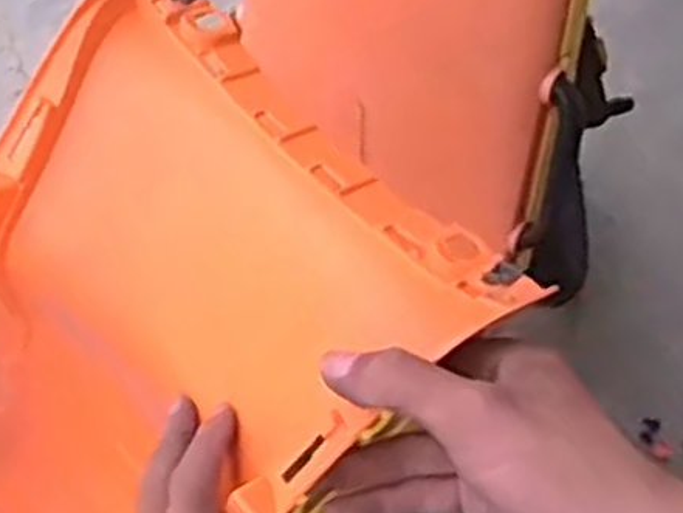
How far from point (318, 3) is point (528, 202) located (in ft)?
0.747

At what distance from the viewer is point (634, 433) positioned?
1179mm

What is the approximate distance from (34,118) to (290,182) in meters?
0.129

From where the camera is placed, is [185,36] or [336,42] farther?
[336,42]

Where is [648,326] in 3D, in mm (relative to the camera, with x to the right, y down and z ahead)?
(350, 84, 1292)

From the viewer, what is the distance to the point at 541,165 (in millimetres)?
848

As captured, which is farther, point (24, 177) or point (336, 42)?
point (336, 42)

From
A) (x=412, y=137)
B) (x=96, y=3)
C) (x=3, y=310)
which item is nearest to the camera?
(x=96, y=3)

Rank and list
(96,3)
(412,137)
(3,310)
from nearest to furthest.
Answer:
(96,3) < (3,310) < (412,137)

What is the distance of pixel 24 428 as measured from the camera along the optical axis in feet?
1.948

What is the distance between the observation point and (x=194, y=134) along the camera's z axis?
491 mm

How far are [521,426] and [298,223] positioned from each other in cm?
15.1

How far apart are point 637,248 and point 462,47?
0.626m

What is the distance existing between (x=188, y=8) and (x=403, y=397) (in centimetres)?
23.1

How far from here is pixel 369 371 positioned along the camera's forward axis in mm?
377

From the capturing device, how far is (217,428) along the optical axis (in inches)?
17.21

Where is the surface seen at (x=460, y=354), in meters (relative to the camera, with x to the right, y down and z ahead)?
(0.043, 0.037, 0.400)

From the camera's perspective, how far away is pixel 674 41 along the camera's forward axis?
1505 millimetres

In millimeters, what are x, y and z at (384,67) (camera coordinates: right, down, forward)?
(31, -148, 851)

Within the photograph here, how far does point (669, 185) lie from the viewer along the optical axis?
139.6 centimetres

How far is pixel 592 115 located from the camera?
118.0 centimetres

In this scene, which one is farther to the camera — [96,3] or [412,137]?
[412,137]

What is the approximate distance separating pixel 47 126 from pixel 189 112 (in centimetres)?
6.8
